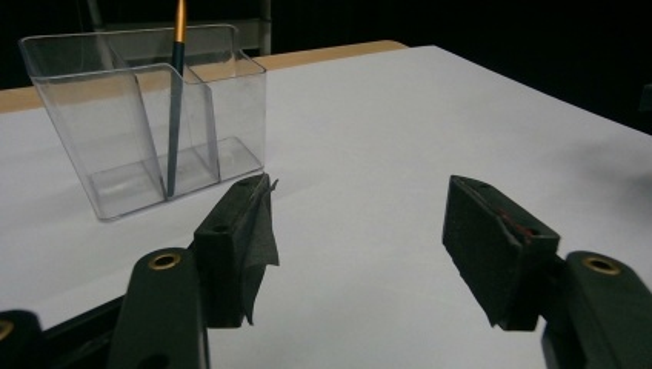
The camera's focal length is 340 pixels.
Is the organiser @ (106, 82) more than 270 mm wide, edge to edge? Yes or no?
no
